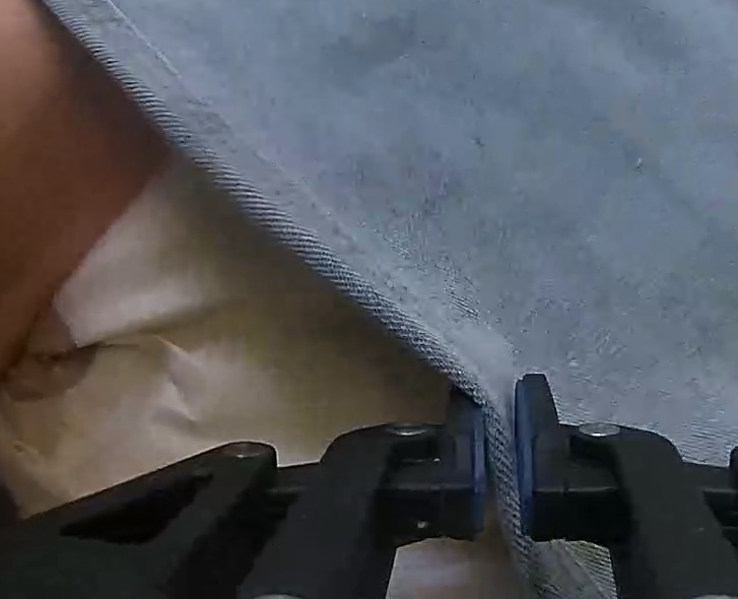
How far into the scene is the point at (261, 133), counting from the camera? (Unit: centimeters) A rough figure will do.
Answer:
About 19 cm.
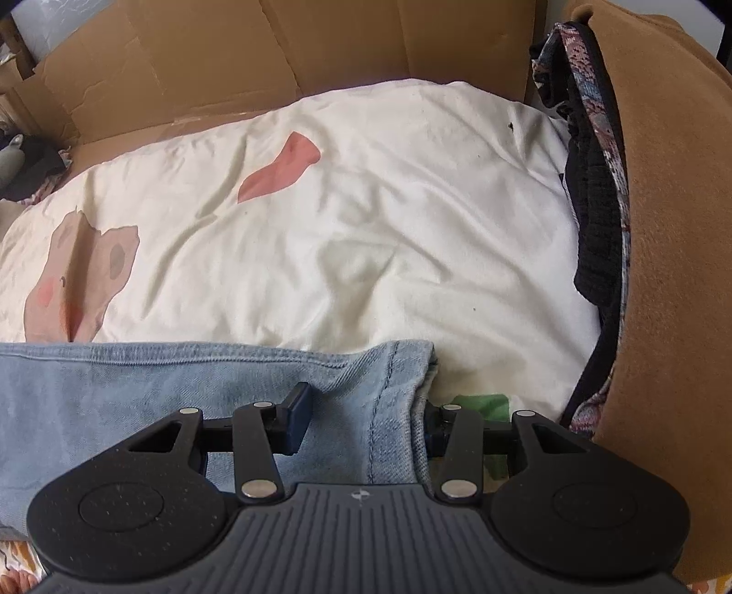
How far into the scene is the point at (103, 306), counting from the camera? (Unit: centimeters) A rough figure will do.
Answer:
About 22 cm.
